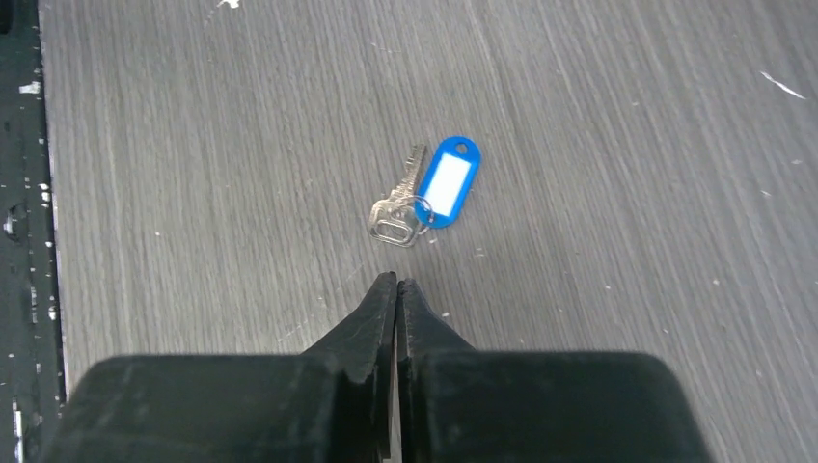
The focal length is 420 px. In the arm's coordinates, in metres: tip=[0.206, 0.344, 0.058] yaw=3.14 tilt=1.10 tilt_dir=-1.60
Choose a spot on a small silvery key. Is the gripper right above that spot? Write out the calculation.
Small silvery key: at (395, 227)
Going straight down, the gripper lands at: (392, 297)
Gap right in the image ~ 0.001 m
Gap up in the image ~ 0.033 m
Image right, in the arm's axes = (cos(yaw), sin(yaw)) = (cos(3.14), sin(3.14)) = (-1.000, 0.002)
Image up, in the arm's axes = (-sin(yaw), cos(yaw)) = (-0.002, -1.000)
Move = gap right * image right + gap up * image up = 0.001 * (-1.000, 0.002) + 0.033 * (-0.002, -1.000) = (-0.001, -0.033) m
New position = tip + move = (0.206, 0.344) + (-0.001, -0.033) = (0.205, 0.311) m
Distance to move = sqrt((-0.001)**2 + (-0.033)**2) = 0.033 m
Lined up (within 0.02 m)? 0.033 >= 0.02, so no
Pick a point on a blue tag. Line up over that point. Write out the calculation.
Blue tag: at (455, 161)
Going straight down, the gripper lands at: (392, 297)
Gap right in the image ~ 0.030 m
Gap up in the image ~ 0.064 m
Image right, in the arm's axes = (cos(yaw), sin(yaw)) = (cos(3.14), sin(3.14)) = (-1.000, 0.002)
Image up, in the arm's axes = (-sin(yaw), cos(yaw)) = (-0.002, -1.000)
Move = gap right * image right + gap up * image up = 0.030 * (-1.000, 0.002) + 0.064 * (-0.002, -1.000) = (-0.030, -0.064) m
New position = tip + move = (0.206, 0.344) + (-0.030, -0.064) = (0.176, 0.280) m
Distance to move = sqrt((-0.030)**2 + (-0.064)**2) = 0.071 m
Lined up before the move (within 0.02 m)? 0.071 >= 0.02, so no
